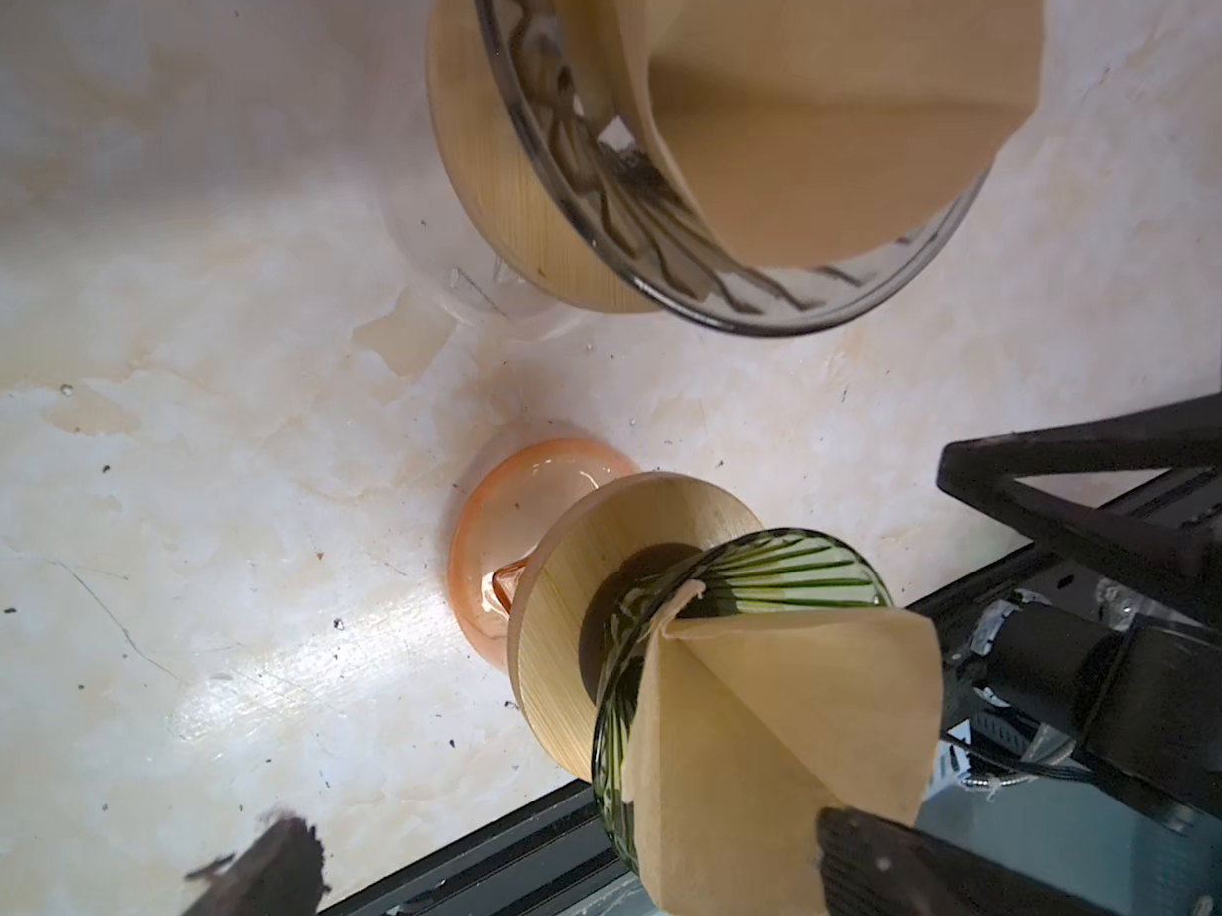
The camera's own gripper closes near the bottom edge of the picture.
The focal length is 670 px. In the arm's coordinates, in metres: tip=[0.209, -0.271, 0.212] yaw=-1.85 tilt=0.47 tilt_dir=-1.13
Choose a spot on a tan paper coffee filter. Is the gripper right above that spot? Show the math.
Tan paper coffee filter: pixel (811, 56)
Spot straight below the gripper: (385, 536)
Offset right in the image ≈ 0.077 m
Offset up in the image ≈ 0.128 m
Image right, in the arm's axes = (cos(yaw), sin(yaw)) = (cos(-1.85), sin(-1.85)) = (-0.276, -0.961)
Image up, in the arm's axes = (-sin(yaw), cos(yaw)) = (0.961, -0.276)
Move = offset right × image right + offset up × image up = 0.077 × (-0.276, -0.961) + 0.128 × (0.961, -0.276) = (0.102, -0.109) m
Goal = tip + move = (0.209, -0.271) + (0.102, -0.109) = (0.311, -0.380) m
Length of the move = √(0.102² + (-0.109)²) = 0.149 m
Lined up (within 0.02 m)? 0.149 ≥ 0.02, so no
